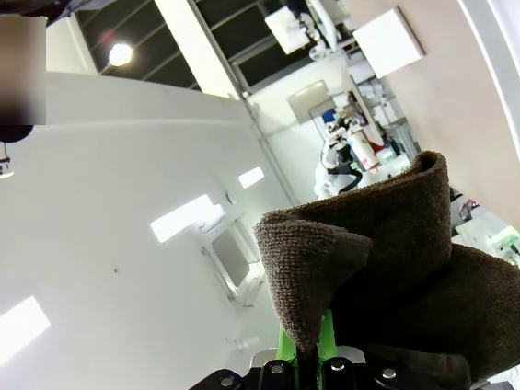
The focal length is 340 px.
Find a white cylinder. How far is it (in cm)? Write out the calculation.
Position in the image: (361, 146)
Opposite edges: (354, 134), (372, 168)
Apparent size = √((372 − 354)² + (168 − 134)²) = 38 px
Actual size ≈ 10.7 cm
Depth = focal length × actual size ÷ apparent size = 340 × 10.7 ÷ 38 = 95.7 cm
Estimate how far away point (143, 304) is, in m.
2.029
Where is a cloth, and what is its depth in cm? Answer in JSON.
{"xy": [366, 254], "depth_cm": 11.8}
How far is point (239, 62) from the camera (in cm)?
587.1
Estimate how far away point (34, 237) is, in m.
1.446
